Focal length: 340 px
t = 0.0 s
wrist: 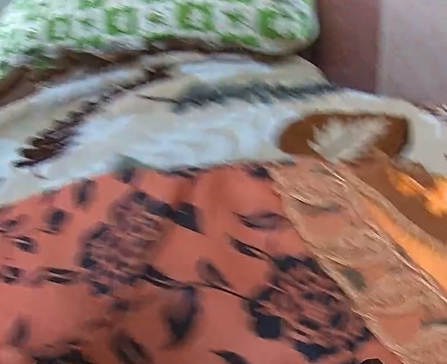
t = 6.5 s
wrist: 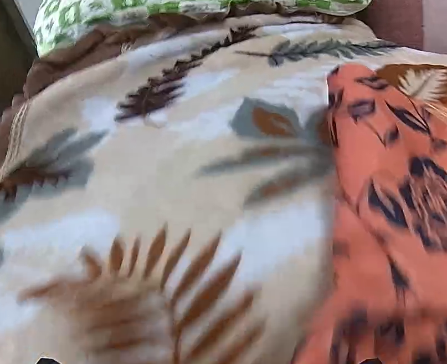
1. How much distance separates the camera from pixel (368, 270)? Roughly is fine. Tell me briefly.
The distance from the camera to pixel (368, 270) is 0.15 m.
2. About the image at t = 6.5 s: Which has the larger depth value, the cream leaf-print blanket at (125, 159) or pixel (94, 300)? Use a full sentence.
Of the cream leaf-print blanket at (125, 159) and pixel (94, 300), the one with the larger depth is the cream leaf-print blanket at (125, 159).
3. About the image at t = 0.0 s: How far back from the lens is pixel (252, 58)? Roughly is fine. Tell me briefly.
The depth at pixel (252, 58) is 0.40 m.
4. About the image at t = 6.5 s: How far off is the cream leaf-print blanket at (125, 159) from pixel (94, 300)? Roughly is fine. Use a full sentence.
The straight-line distance between pixel (94, 300) and the cream leaf-print blanket at (125, 159) is 0.14 m.
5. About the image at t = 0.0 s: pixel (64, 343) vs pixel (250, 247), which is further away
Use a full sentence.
Checking pixel (64, 343) against pixel (250, 247), the farther from the camera turns out to be pixel (250, 247).
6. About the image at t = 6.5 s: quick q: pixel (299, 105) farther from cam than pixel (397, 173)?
yes
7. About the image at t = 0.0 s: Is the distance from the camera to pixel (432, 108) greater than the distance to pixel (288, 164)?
yes
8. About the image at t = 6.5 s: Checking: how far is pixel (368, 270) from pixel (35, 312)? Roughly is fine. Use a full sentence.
Measured in 3D, the distance from pixel (368, 270) to pixel (35, 312) is 0.21 m.
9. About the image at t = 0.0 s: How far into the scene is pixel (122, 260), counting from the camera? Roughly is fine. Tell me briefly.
Pixel (122, 260) is at a depth of 0.20 m.
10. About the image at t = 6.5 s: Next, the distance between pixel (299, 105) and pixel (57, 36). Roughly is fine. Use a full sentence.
In the real scene, pixel (299, 105) and pixel (57, 36) are separated by 0.39 m, point to point.
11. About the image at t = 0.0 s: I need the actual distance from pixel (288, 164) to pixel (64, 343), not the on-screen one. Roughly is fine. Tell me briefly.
The straight-line distance between pixel (288, 164) and pixel (64, 343) is 0.20 m.
